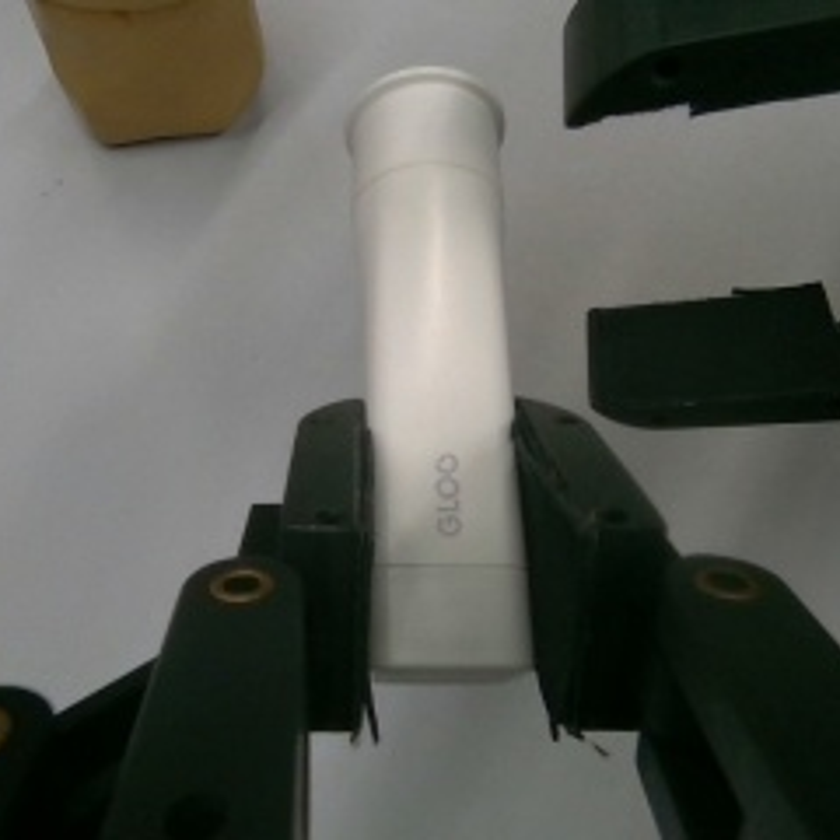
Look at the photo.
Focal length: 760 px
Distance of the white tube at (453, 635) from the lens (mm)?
79 millimeters
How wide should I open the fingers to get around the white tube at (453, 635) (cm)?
1.6 centimeters
